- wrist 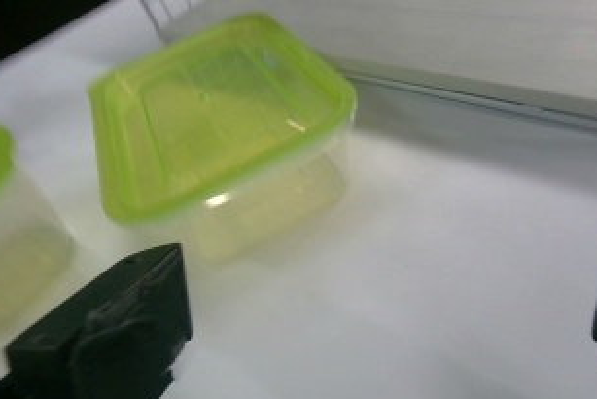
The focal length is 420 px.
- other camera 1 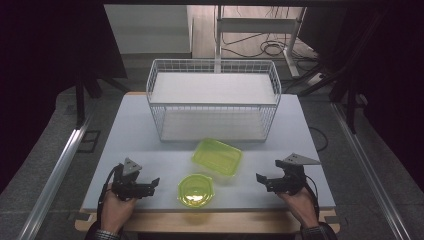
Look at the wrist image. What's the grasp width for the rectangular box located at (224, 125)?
Looks like 4.3 inches.
